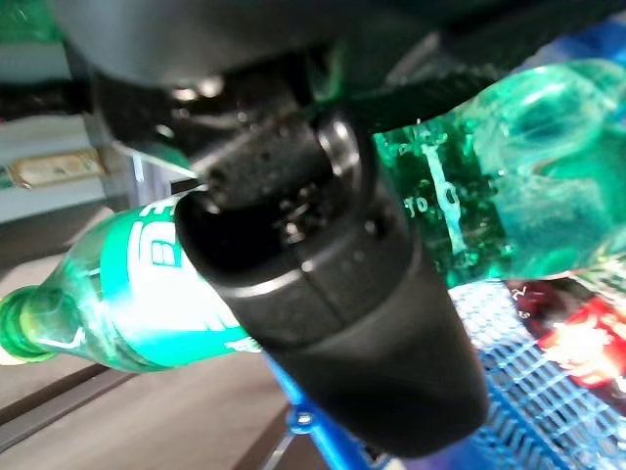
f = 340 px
Prompt: How far off is point 43,402 from whoever took this picture?
Response: Roughly 0.515 m from the viewpoint.

